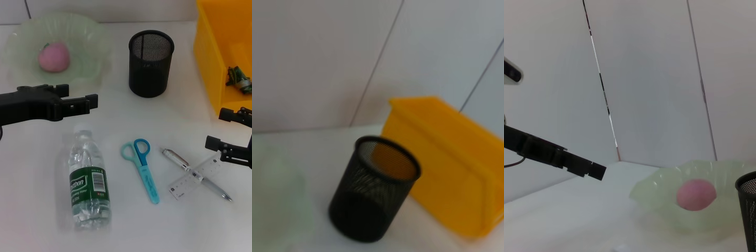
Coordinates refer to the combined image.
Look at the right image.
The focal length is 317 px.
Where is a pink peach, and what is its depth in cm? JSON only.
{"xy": [696, 194], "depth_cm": 52.0}
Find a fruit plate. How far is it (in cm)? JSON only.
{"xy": [660, 197], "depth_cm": 57.2}
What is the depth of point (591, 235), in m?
0.545
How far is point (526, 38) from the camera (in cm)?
85.8
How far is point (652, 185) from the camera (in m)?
0.589
